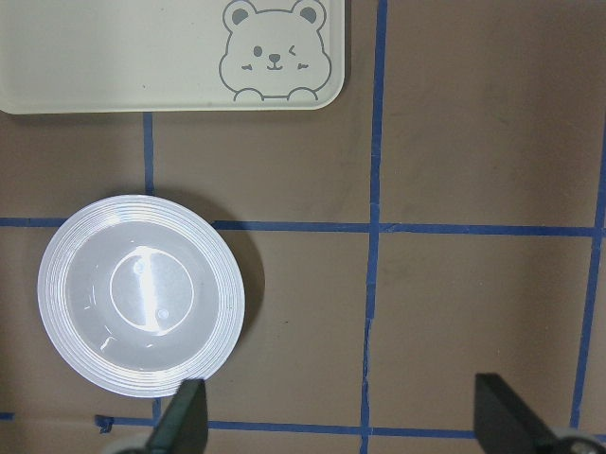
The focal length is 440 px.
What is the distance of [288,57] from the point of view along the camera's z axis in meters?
0.45

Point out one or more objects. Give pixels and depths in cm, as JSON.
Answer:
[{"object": "plate", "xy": [139, 294], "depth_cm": 49.5}]

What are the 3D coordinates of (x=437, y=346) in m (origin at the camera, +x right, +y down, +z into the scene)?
(0.149, 0.135, 0.495)

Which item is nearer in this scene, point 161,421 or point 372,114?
point 161,421

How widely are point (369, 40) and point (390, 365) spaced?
35.3 centimetres

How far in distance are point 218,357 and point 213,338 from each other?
0.072ft

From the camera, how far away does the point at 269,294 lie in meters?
0.49

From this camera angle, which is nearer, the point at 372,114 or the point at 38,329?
the point at 372,114

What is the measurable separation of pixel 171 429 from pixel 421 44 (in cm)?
43.7

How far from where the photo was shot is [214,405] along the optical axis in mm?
517

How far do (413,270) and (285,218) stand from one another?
0.15 metres

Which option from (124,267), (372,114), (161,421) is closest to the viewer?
(161,421)

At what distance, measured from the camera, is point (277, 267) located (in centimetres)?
48.8

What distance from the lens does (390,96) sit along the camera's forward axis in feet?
1.49

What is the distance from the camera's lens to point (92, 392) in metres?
0.52

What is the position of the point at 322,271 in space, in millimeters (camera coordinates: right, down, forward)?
(19, 50, 487)

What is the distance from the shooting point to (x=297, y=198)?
1.561 ft

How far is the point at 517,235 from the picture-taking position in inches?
18.60
